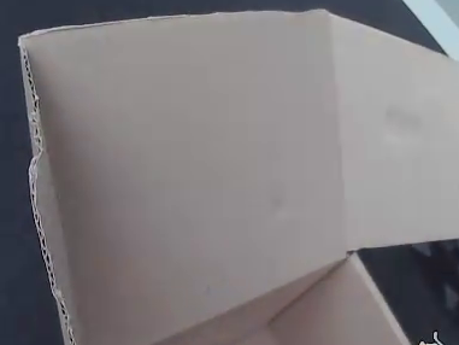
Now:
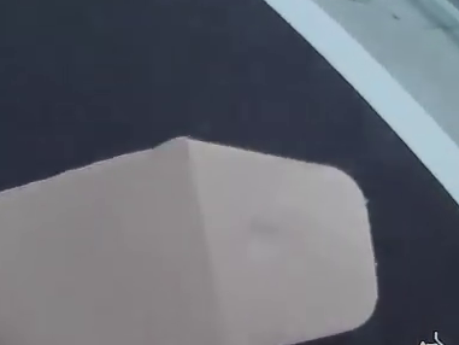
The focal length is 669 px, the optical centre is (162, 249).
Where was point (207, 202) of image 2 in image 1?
[345, 78]
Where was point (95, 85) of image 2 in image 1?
out of view
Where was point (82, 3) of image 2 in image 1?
out of view
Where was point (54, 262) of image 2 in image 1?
[195, 105]
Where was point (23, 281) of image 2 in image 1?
[160, 120]
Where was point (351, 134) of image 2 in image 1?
hidden
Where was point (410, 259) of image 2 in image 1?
out of view
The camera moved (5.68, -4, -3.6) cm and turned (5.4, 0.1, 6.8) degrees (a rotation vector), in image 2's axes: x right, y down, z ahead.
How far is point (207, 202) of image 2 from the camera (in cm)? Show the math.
Match in image 1: (345, 78)
Lens distortion: too large to triangulate
Depth by eye ≈ 35.1 cm
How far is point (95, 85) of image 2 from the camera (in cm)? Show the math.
Match in image 1: out of view, so can't triangulate
Depth by eye ≈ 63.2 cm
